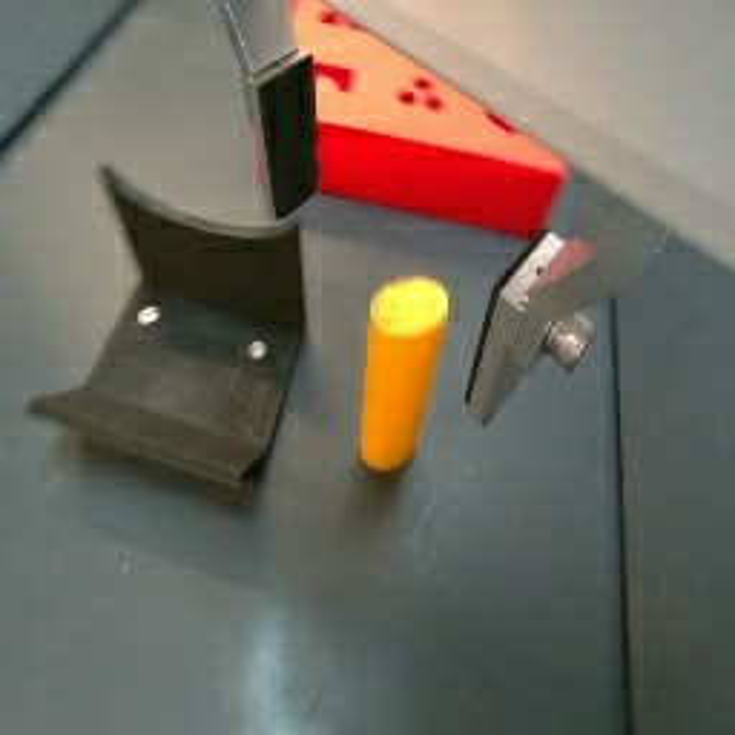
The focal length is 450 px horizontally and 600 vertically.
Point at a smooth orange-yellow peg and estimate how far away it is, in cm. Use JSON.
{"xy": [406, 314], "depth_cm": 18.7}
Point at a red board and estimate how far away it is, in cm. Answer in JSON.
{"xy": [391, 133], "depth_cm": 32.0}
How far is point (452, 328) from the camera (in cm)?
31.3
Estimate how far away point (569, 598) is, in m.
0.240
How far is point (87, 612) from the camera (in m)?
0.225
